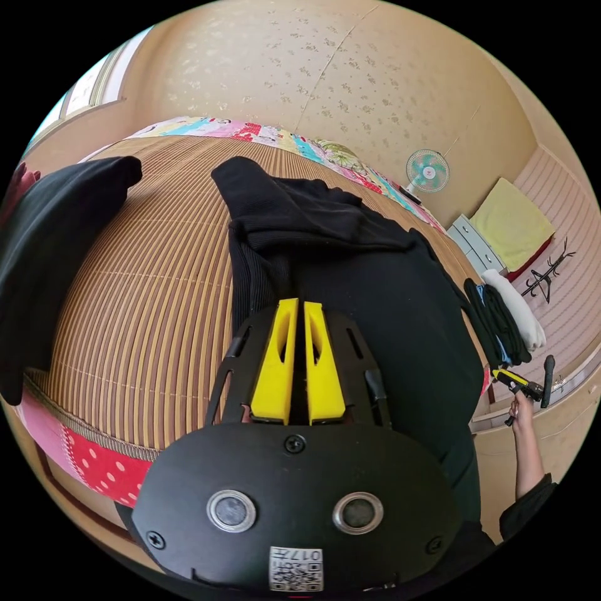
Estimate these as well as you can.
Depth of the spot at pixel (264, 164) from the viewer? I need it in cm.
47.8

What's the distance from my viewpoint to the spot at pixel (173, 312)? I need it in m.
0.162

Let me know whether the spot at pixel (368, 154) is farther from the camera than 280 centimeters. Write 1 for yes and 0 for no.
0

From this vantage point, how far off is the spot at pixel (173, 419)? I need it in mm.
112

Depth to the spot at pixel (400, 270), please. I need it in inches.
14.3

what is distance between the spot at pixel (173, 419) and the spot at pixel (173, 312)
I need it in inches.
4.3

